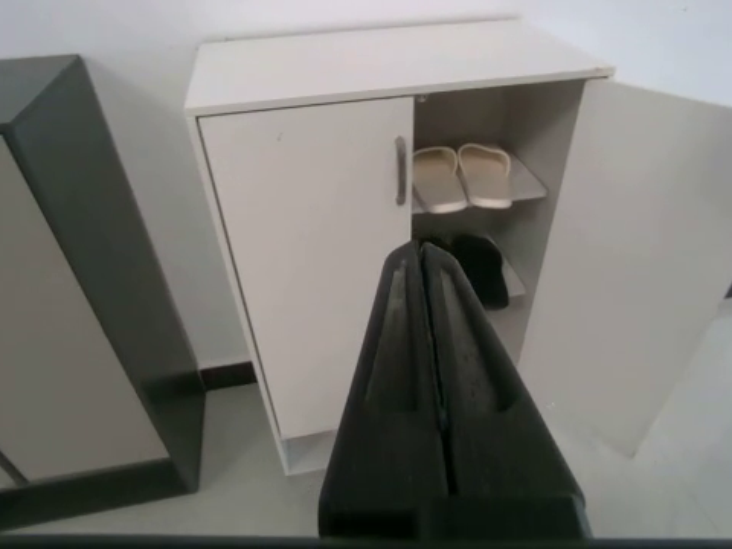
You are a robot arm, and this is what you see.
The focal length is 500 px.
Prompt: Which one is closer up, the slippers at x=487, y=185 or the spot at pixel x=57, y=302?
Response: spot at pixel x=57, y=302

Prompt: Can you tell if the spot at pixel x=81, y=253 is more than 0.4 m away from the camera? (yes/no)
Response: Yes

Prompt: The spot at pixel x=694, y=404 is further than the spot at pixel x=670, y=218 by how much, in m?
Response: 0.581

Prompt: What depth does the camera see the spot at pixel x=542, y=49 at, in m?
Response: 0.747

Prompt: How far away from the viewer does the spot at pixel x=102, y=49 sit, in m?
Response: 0.823

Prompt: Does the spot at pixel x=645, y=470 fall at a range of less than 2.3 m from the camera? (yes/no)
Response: Yes

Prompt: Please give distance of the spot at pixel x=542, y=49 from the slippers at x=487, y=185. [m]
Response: 0.217

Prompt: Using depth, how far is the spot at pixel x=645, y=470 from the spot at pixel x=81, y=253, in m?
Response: 1.211

